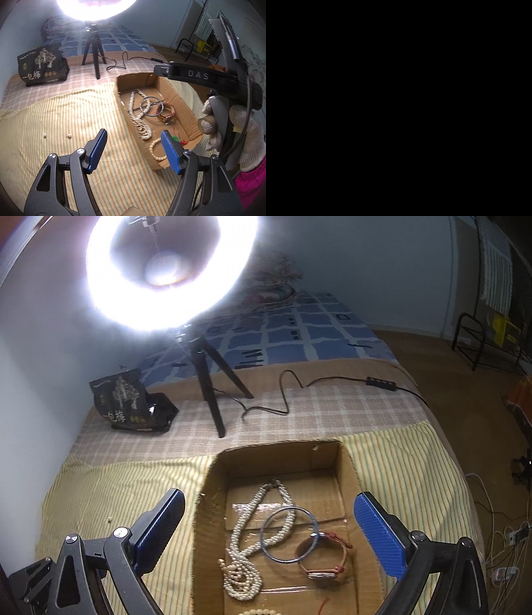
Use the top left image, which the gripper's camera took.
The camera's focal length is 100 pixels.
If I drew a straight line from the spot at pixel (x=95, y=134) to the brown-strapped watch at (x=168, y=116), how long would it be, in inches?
It comes to 8.0 inches.
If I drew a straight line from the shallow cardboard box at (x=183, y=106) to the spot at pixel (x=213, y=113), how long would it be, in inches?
It comes to 6.7 inches.
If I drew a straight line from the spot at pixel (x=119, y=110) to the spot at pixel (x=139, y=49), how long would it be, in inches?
It comes to 21.4 inches.
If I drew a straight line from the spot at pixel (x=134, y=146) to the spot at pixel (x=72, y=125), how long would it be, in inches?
It comes to 6.8 inches.
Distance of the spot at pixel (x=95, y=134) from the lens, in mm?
238 millimeters.
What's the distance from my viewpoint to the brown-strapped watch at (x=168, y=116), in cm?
It's roughly 28.3 centimeters from the lens.
